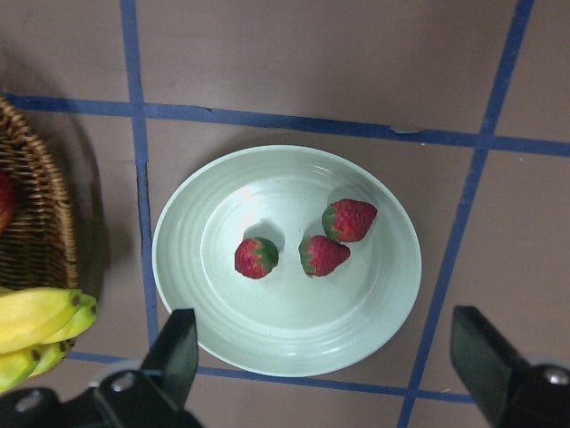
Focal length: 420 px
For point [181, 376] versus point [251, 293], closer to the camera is point [181, 376].
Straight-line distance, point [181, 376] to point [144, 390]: 3 cm.
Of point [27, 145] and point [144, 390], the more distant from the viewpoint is point [27, 145].
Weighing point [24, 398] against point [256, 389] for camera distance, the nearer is point [24, 398].
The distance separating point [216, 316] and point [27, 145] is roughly 19 cm.
